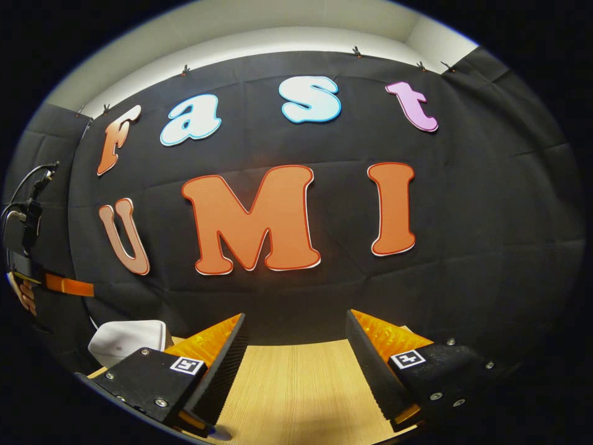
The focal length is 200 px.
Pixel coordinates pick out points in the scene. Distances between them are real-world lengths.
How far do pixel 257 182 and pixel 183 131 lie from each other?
0.319 meters

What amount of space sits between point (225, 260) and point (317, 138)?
0.456 metres

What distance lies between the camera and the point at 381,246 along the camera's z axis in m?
0.531

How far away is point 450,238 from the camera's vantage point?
0.549 m

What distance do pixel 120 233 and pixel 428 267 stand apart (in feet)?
3.358

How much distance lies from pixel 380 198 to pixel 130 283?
856 millimetres

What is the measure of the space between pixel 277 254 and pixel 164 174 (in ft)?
1.430

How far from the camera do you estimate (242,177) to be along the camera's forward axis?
0.491m

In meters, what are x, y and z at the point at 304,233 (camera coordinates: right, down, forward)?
(0.022, 0.032, 0.508)

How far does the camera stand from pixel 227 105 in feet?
1.577

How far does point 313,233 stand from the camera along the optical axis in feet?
1.695

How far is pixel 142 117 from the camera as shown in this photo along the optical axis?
449 mm

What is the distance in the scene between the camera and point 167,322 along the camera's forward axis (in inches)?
20.55

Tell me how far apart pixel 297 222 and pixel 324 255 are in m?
0.128

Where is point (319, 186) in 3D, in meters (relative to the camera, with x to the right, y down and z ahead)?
(0.061, -0.107, 0.505)

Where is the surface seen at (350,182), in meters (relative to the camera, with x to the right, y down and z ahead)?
(0.146, -0.124, 0.509)

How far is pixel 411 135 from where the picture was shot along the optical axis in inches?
20.07

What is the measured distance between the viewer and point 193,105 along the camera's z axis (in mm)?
475
